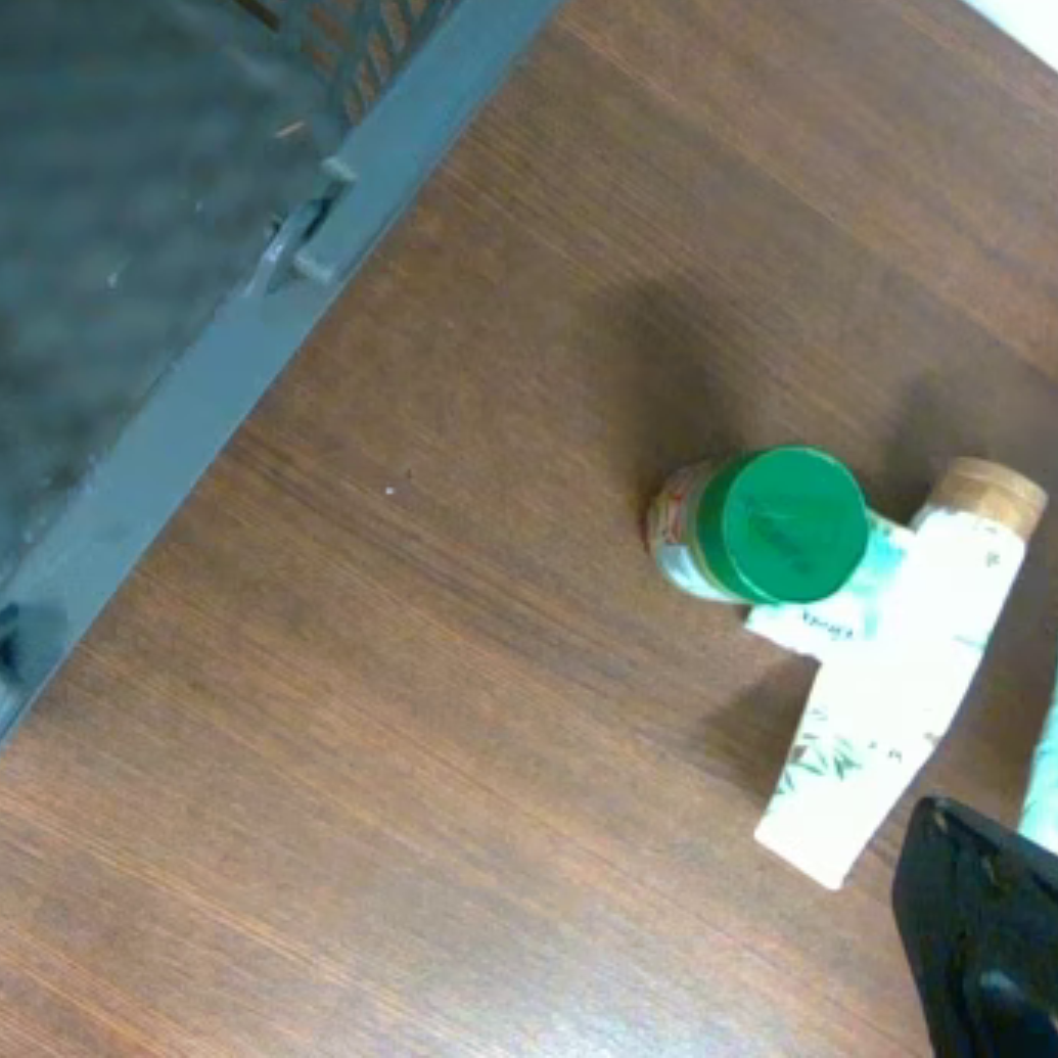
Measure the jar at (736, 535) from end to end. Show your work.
True size ≈ 9.5 cm
Edge pixels: (651, 552), (865, 511)
Size in the image = √((865 - 651)² + (552 - 511)²) = 218 px
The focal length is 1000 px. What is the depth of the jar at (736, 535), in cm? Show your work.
Depth = focal length × true size / size in the image = 1000 × 9.5 / 218 = 43.6 cm
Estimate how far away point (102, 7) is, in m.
0.456
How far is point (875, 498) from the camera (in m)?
0.508
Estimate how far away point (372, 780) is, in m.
0.460
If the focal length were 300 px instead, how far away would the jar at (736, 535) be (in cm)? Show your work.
Depth = focal length × true size / size in the image = 300 × 9.5 / 218 = 13.1 cm
